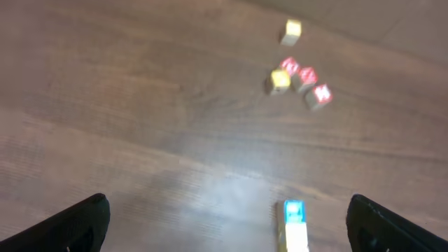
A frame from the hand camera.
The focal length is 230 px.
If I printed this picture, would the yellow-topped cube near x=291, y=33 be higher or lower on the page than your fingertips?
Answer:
higher
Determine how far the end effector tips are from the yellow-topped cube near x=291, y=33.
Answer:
43.0 centimetres
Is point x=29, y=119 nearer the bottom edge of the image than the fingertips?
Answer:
no
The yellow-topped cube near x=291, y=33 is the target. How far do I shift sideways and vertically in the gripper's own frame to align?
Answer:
right by 13.0 centimetres and up by 3.9 centimetres
